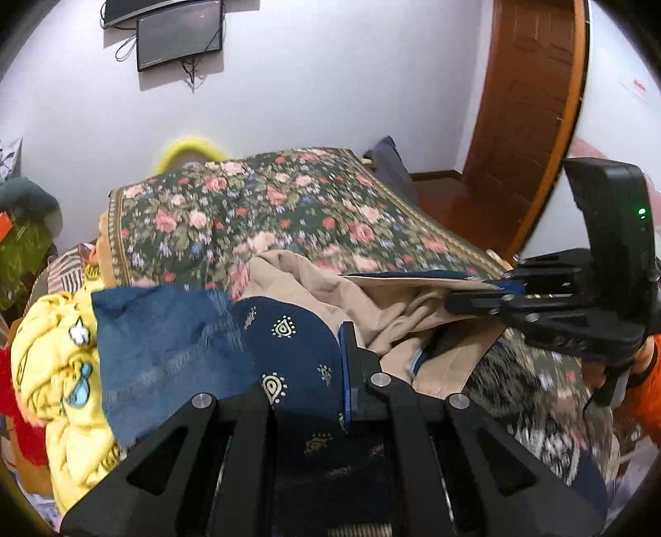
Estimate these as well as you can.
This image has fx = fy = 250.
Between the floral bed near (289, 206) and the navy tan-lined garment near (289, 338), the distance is 45.0 centimetres.
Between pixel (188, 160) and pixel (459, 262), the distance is 126.5 centimetres.
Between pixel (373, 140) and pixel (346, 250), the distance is 134.0 centimetres.
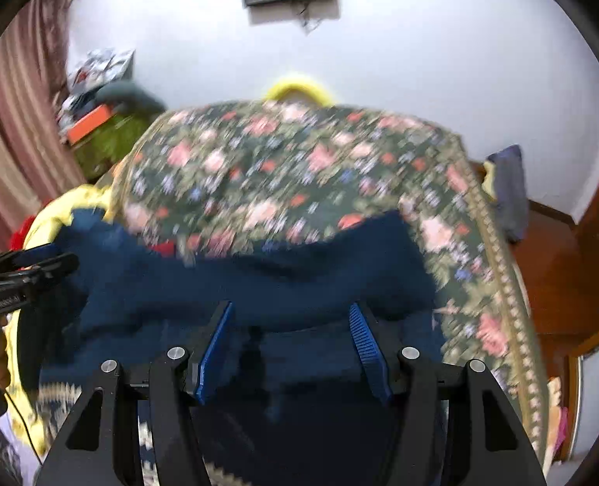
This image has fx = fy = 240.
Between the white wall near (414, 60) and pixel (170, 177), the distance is 109.0 centimetres.
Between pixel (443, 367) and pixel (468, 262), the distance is 27.3 centimetres.
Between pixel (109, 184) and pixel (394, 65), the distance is 130.3 centimetres.
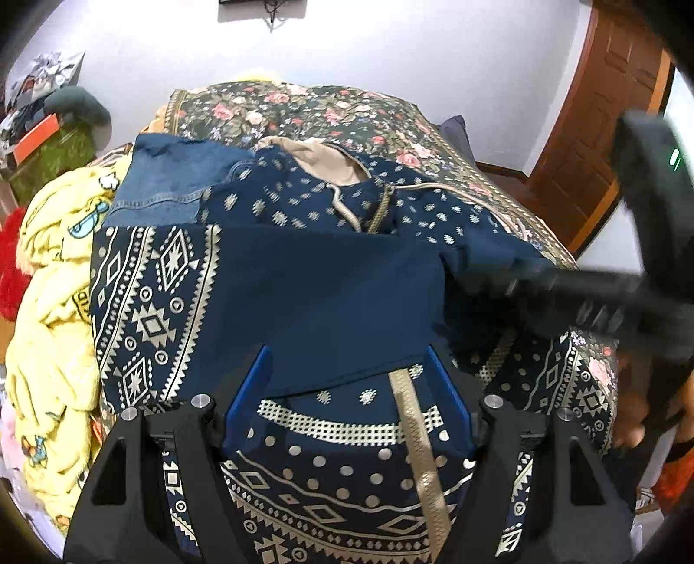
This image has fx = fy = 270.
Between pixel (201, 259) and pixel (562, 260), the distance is 47.8 centimetres.
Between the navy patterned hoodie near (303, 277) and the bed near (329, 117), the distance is 48.9 centimetres.
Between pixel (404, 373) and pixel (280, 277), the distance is 11.6 centimetres.
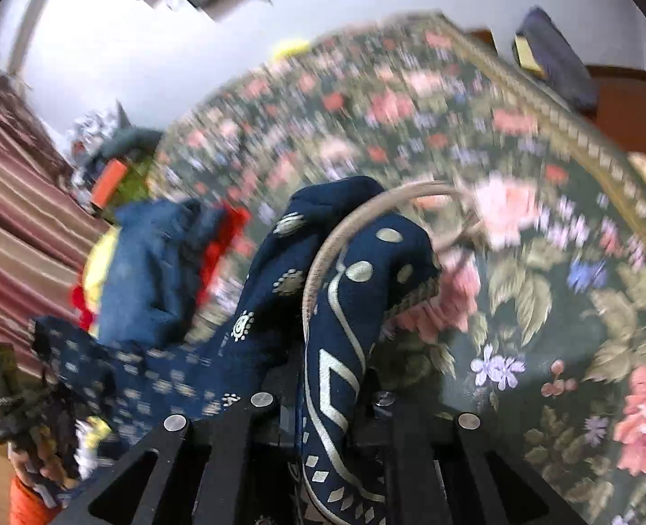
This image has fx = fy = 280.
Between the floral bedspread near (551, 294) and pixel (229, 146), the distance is 54.1 centimetres.
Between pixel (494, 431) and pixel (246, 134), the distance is 56.0 centimetres.
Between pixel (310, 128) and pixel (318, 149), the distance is 8.6 centimetres.
